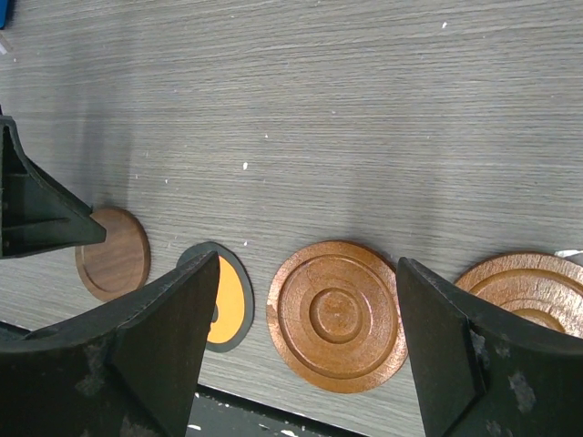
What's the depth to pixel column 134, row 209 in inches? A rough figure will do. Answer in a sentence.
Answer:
I'd say 14 in.
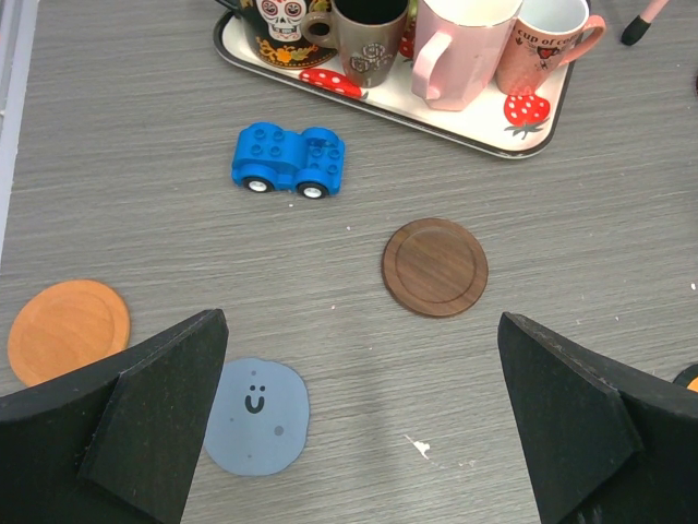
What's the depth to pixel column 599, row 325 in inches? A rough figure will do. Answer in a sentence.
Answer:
I'd say 15 in.
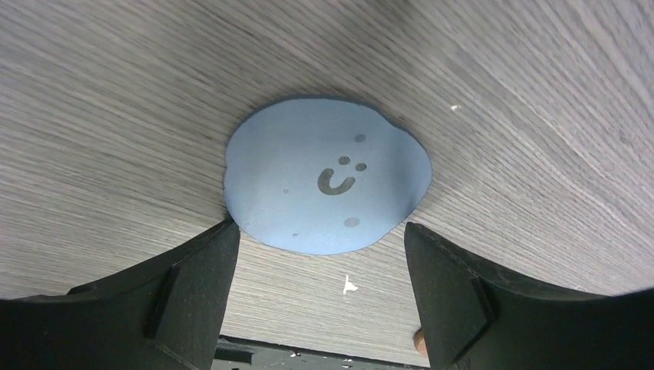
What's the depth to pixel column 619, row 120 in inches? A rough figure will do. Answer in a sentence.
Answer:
I'd say 5 in.
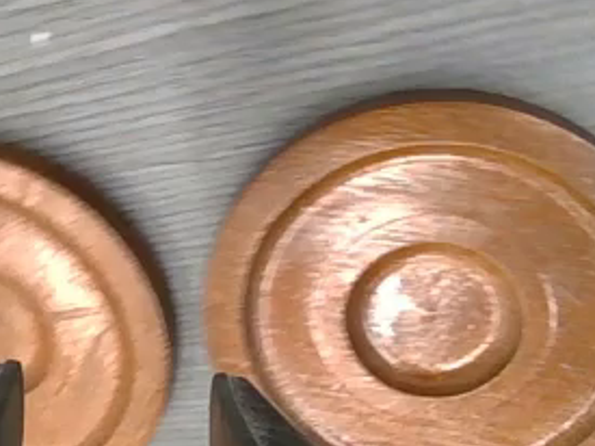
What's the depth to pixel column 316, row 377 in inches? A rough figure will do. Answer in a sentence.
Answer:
I'd say 9 in.
